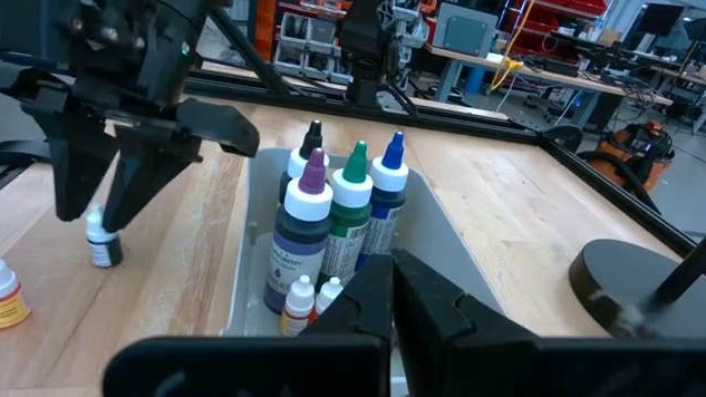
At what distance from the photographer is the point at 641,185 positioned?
7.647 ft

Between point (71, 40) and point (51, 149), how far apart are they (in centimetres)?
9.0

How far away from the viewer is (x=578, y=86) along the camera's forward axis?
2304 millimetres

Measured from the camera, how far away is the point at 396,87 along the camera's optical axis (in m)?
0.618

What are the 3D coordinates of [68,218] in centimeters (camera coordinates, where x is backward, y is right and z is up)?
(-24.7, -19.6, -1.3)

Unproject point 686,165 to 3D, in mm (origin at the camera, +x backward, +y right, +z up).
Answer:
(-3685, 3444, 340)

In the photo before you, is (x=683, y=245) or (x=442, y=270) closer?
(x=442, y=270)

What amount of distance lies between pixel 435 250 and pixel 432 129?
1.381ft

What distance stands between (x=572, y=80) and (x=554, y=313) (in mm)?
2474

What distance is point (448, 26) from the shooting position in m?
2.005

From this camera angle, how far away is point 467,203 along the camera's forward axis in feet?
1.453

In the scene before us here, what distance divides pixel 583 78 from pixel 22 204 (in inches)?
116.50

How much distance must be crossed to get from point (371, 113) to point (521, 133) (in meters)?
0.298

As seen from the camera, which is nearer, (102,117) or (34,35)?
(34,35)

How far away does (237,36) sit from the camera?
0.514 m

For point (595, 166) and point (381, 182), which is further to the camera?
point (595, 166)

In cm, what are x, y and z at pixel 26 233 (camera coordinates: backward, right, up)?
(-26.4, -24.0, -2.6)

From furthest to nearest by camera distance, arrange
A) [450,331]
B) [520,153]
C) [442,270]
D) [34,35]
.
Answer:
[520,153] → [442,270] → [34,35] → [450,331]

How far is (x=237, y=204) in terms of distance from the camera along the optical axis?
1.135 ft

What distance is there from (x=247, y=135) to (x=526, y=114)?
4076mm

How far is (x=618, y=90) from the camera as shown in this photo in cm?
249.3

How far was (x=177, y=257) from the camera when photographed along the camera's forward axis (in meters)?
0.276

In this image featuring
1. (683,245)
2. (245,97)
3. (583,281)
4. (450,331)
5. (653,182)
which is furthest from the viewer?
(653,182)
